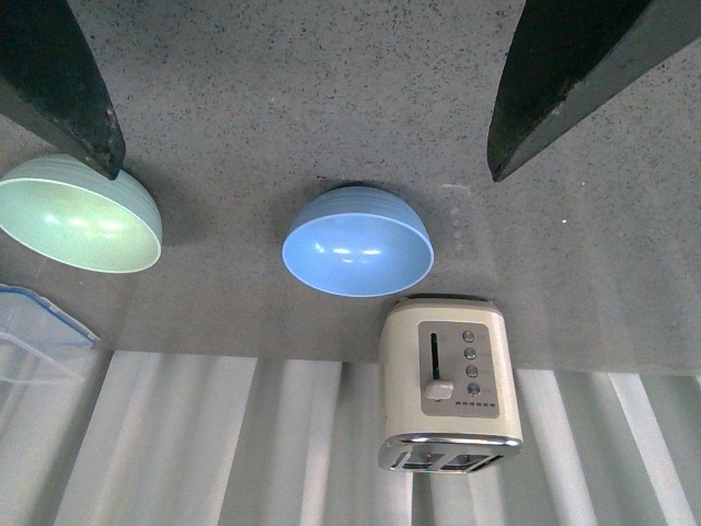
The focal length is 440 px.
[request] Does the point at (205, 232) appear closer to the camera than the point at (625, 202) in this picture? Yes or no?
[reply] no
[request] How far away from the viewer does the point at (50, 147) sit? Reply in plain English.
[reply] Seen from the camera, the point at (50, 147) lies at a depth of 355 mm.
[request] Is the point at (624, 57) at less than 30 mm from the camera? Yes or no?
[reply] no
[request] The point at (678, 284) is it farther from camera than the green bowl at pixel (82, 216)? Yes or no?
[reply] yes
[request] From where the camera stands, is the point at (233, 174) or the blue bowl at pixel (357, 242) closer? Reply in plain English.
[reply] Depth-wise, of the point at (233, 174) and the blue bowl at pixel (357, 242), the nearer is the point at (233, 174).
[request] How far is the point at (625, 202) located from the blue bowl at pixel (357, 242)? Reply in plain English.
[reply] The point at (625, 202) and the blue bowl at pixel (357, 242) sit about 249 mm from each other.
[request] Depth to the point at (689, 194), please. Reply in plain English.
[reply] The depth of the point at (689, 194) is 380 mm.
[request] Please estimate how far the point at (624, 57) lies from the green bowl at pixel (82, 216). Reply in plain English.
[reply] The distance from the point at (624, 57) to the green bowl at pixel (82, 216) is 457 mm.
